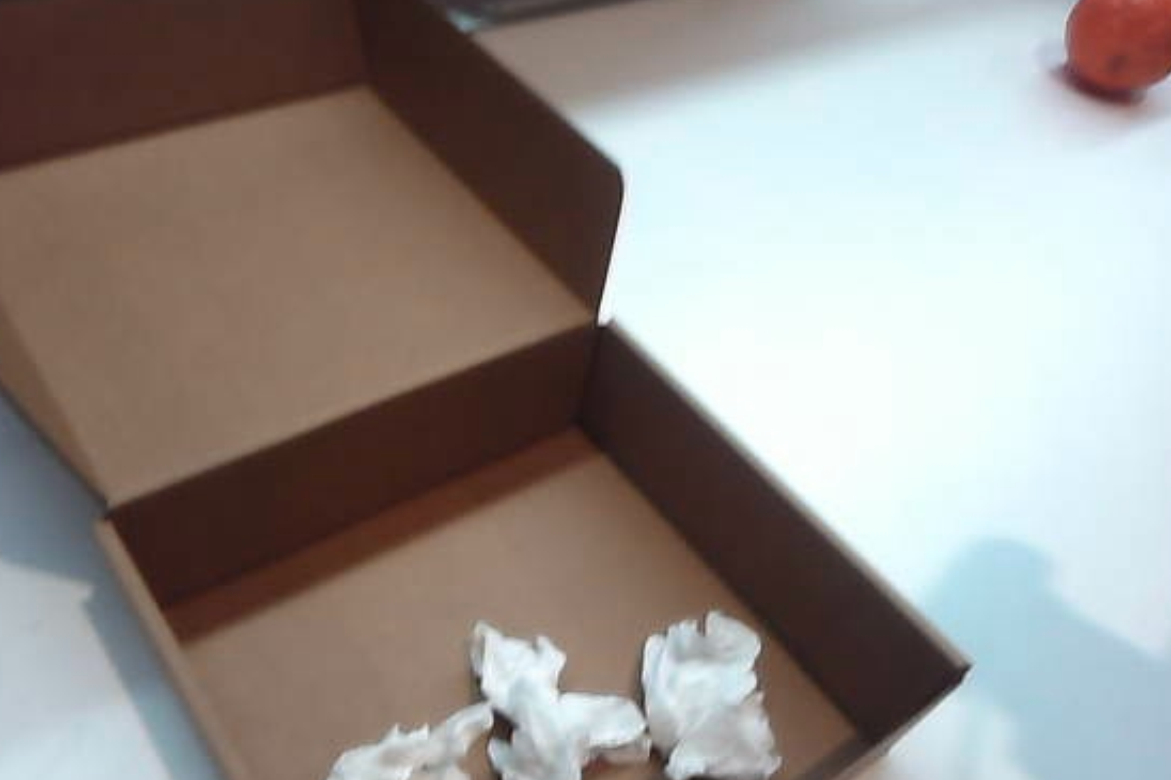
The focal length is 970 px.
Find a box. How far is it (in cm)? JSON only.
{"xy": [266, 242], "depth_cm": 38.1}
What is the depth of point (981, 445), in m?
0.449
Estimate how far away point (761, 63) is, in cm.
63.7
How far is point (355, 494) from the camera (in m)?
0.362
